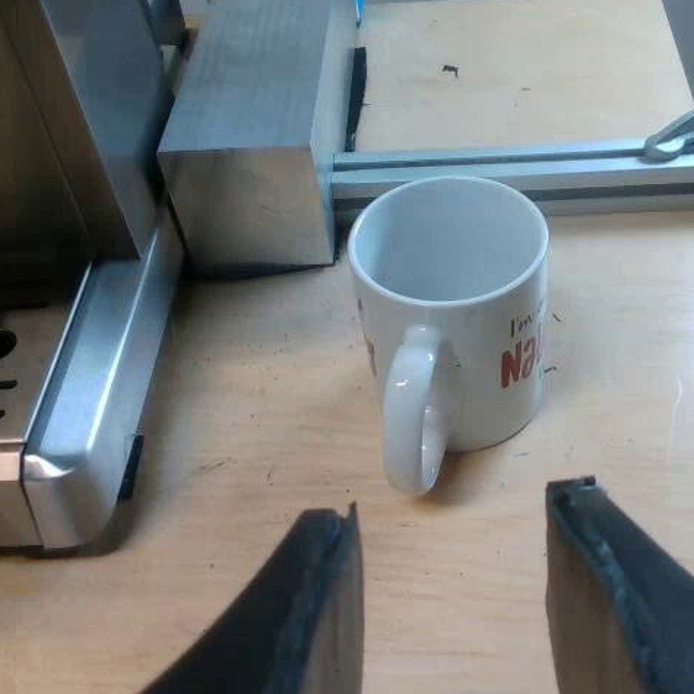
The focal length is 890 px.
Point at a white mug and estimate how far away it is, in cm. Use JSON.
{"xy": [450, 323], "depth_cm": 33.9}
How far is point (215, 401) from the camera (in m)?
0.434
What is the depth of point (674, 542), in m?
0.366
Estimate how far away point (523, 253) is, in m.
0.376
